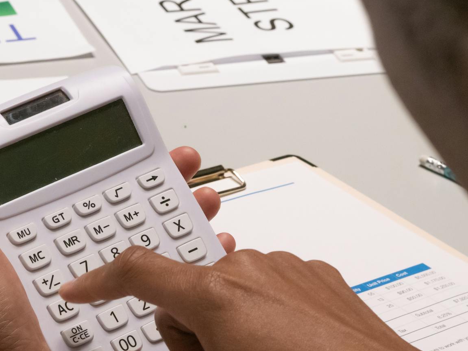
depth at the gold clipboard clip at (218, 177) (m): 0.666
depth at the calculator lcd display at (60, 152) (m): 0.545
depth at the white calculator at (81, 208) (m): 0.540
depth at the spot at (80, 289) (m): 0.511
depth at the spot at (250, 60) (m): 0.826
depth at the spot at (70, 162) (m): 0.546
